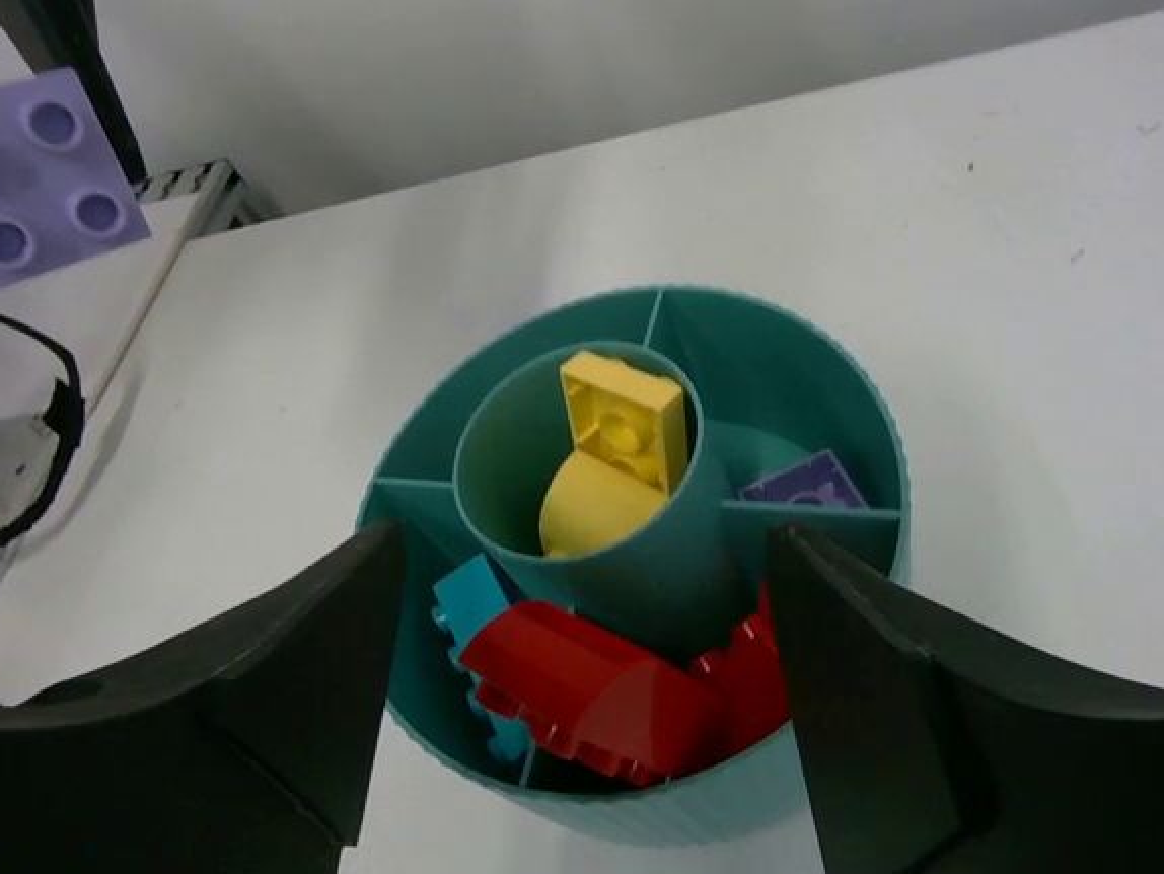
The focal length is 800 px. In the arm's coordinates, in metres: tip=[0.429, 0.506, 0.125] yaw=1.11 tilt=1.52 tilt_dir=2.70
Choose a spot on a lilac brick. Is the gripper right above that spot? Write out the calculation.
Lilac brick: pixel (31, 191)
Where the gripper would land: (711, 749)
Error right in the picture ≈ -0.080 m
Error up in the picture ≈ 0.046 m
Picture right, in the arm's axes = (cos(yaw), sin(yaw)) = (cos(1.11), sin(1.11)) = (0.445, 0.896)
Picture up, in the arm's axes = (-sin(yaw), cos(yaw)) = (-0.896, 0.445)
Move = error right × picture right + error up × picture up = -0.080 × (0.445, 0.896) + 0.046 × (-0.896, 0.445) = (-0.077, -0.051) m
Target = tip + move = (0.429, 0.506) + (-0.077, -0.051) = (0.352, 0.455) m
Length of the move = √((-0.077)² + (-0.051)²) = 0.092 m
Lined up (within 0.02 m)? 0.092 ≥ 0.02, so no
